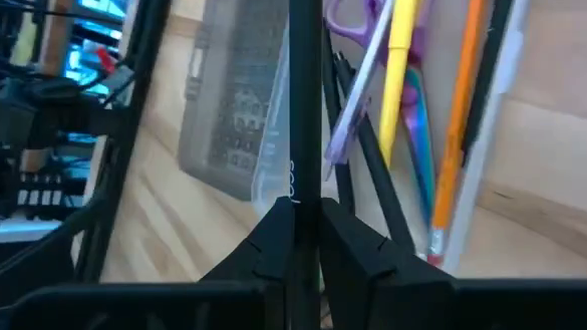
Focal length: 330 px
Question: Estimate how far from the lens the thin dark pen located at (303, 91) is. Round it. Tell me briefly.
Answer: The thin dark pen located at (303, 91) sits 10 cm from the camera.

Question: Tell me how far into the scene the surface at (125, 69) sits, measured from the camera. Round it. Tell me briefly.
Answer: The z-distance from the camera to the surface at (125, 69) is 47 cm.

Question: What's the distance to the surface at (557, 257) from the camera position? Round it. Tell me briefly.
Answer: The range from the camera to the surface at (557, 257) is 15 cm.

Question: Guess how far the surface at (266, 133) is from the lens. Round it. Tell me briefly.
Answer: In camera coordinates, the surface at (266, 133) has a depth of 23 cm.

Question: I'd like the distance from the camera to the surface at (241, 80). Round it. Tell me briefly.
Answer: The surface at (241, 80) lies at roughly 32 cm from the camera.

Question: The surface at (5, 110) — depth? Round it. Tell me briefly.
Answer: The estimated depth of the surface at (5, 110) from the camera is 37 cm.

